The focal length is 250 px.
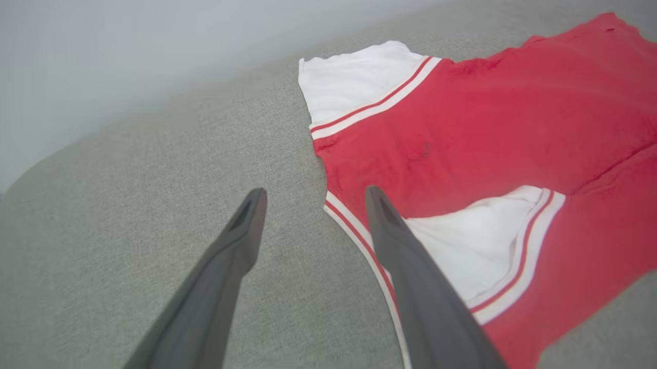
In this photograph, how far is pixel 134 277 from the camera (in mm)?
209

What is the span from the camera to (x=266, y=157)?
0.835 ft

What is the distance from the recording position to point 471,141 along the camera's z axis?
24.1 cm

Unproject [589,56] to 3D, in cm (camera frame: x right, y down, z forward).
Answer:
(31.9, -14.7, 28.6)

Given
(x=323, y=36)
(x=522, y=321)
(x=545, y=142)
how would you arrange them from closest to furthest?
1. (x=522, y=321)
2. (x=545, y=142)
3. (x=323, y=36)

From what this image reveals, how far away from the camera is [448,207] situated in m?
0.213

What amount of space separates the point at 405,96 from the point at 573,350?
25.6 cm

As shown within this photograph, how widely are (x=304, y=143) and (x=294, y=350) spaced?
179mm

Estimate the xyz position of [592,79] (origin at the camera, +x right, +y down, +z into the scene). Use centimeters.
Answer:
(30.0, -11.0, 26.7)

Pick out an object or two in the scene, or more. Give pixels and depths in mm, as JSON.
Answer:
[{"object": "garment", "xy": [514, 118], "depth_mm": 250}]

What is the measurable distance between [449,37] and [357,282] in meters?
0.329

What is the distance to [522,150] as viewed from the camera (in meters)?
0.232

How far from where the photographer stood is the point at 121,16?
1.129ft

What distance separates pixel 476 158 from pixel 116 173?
375 millimetres

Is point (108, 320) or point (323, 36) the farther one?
point (323, 36)

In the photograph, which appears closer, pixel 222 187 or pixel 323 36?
pixel 222 187

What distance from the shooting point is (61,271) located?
221mm

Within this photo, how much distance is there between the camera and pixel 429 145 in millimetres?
242
